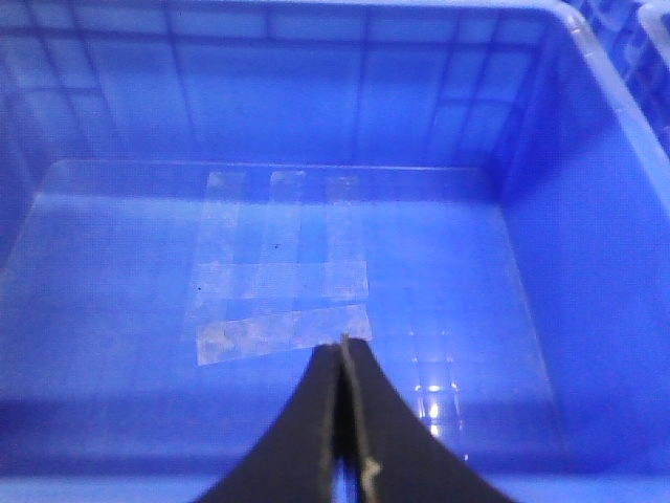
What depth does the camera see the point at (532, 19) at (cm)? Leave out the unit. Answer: 34.8
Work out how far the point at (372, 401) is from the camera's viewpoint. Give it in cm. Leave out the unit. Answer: 8.7
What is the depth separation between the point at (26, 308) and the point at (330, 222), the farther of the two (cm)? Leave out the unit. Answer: 6.5
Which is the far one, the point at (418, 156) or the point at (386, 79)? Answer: point at (418, 156)
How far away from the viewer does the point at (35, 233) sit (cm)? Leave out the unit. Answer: 39.8
